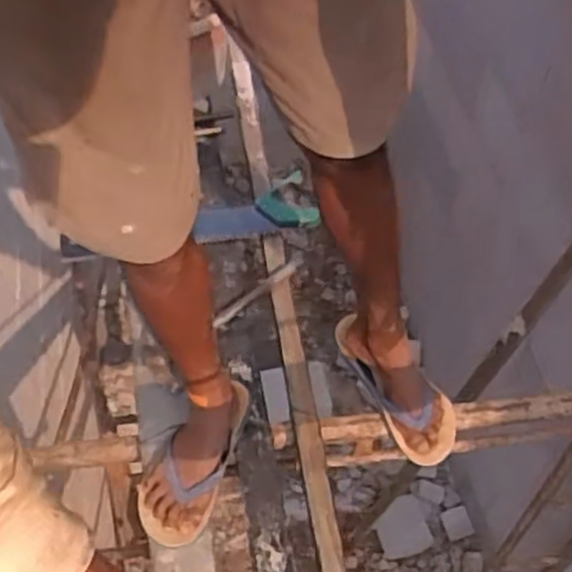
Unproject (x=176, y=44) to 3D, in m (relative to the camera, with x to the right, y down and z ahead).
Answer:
(-0.095, -0.207, 0.706)

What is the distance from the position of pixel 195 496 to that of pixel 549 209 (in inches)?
64.12

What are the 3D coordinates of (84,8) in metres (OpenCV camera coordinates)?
(-0.155, -0.208, 0.624)

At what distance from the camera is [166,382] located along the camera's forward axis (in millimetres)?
1222

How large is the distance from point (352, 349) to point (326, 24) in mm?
606

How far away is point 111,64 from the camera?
63.6 centimetres

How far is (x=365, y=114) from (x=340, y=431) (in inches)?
23.87

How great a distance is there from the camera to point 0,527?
325 millimetres

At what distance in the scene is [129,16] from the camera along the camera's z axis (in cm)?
63.4

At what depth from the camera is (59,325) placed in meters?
2.655

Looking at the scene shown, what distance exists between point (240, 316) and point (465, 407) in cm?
42.4

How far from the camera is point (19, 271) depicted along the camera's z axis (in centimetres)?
212.9

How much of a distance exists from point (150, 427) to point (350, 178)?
0.545m

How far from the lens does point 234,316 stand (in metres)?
1.338

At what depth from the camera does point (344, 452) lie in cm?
130.7

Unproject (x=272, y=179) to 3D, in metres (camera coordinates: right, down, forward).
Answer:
(-0.024, -0.199, 1.535)

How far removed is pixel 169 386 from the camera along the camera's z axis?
3.992 ft
